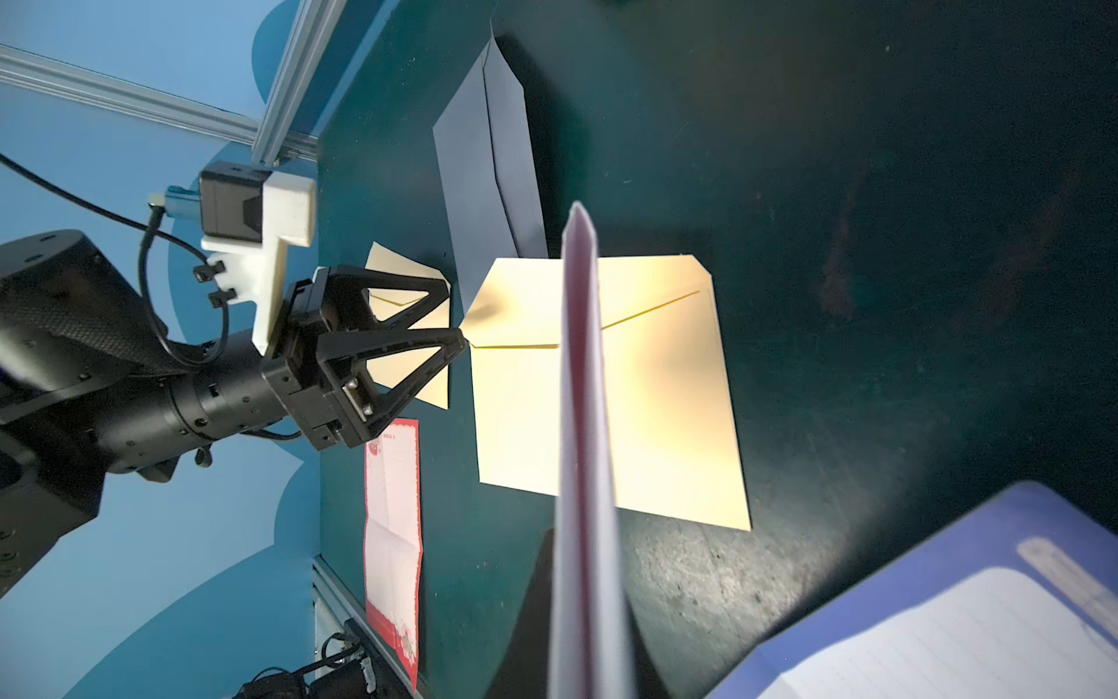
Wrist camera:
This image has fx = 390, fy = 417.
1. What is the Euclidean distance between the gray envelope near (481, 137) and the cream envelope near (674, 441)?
0.269 m
